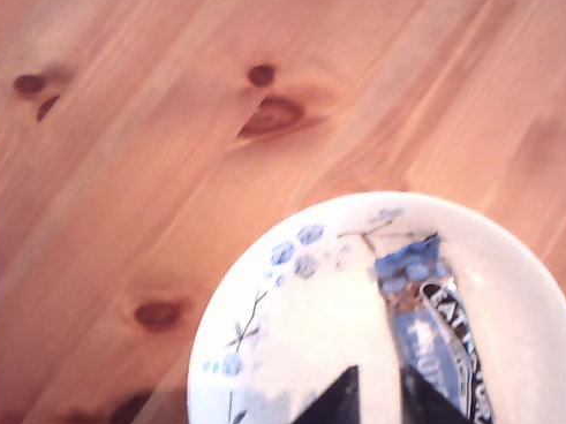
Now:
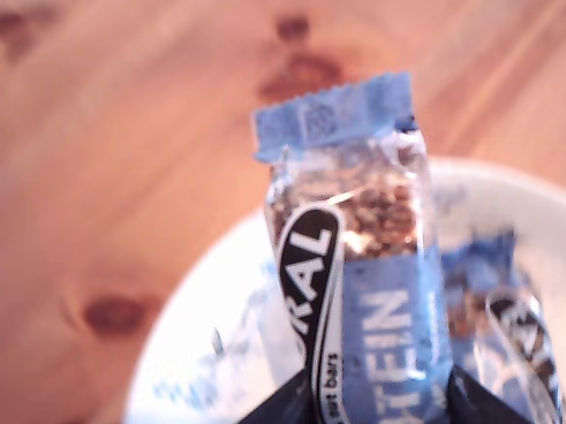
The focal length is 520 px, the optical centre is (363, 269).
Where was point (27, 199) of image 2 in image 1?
[74, 233]
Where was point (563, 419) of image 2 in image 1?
[474, 362]
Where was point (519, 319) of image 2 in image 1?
[442, 298]
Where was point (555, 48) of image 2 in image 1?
[467, 79]
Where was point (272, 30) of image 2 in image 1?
[246, 77]
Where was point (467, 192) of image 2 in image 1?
[403, 211]
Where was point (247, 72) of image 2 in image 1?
[230, 115]
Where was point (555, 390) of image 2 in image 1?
[467, 342]
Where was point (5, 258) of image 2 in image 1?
[66, 279]
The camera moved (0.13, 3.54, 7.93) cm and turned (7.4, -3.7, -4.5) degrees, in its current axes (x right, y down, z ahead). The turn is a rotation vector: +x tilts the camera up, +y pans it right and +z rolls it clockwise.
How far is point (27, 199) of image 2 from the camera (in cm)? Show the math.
Same point in image 1: (74, 233)
Lens distortion: small
Without the rotation = (74, 233) rotated by (-7.4, 3.7, 4.5) degrees = (118, 280)
Parallax in x = 118 − 27 = 91 px
Pixels from centre = 118 − 363 = -245 px
Depth = (focal length × move right − pixels from centre × move ahead) ÷ parallax = (520 × 0.13 − (-245) × 7.93) ÷ 91 = (67.6 − (-1942.85)) ÷ 91 = 2010.45 ÷ 91 = 22.1 cm
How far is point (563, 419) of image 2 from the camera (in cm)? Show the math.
Same point in image 1: (474, 362)
Lens distortion: small
Without the rotation = (474, 362) rotated by (-7.4, 3.7, 4.5) degrees = (503, 446)
Parallax in x = 503 − 563 = -60 px
Pixels from centre = 503 − 363 = 140 px
Depth = (focal length × move right − pixels from centre × move ahead) ÷ parallax = (520 × 0.13 − 140 × 7.93) ÷ (-60) = (67.6 − 1110.2) ÷ (-60) = -1042.6 ÷ (-60) = 17.4 cm
